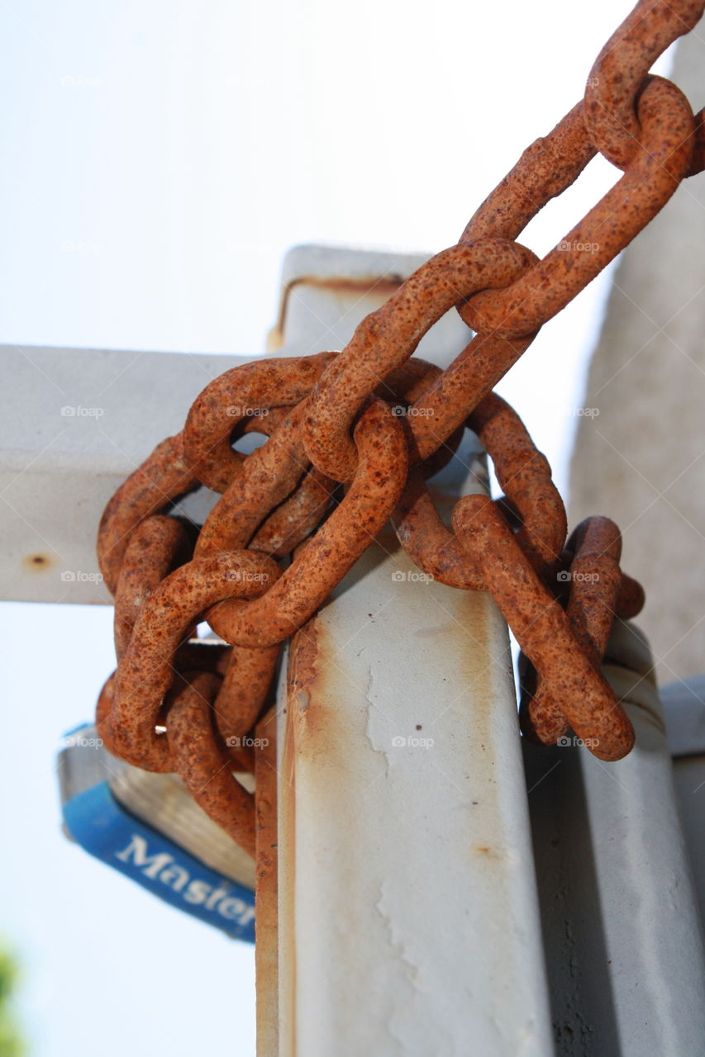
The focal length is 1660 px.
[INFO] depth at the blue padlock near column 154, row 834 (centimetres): 27.2
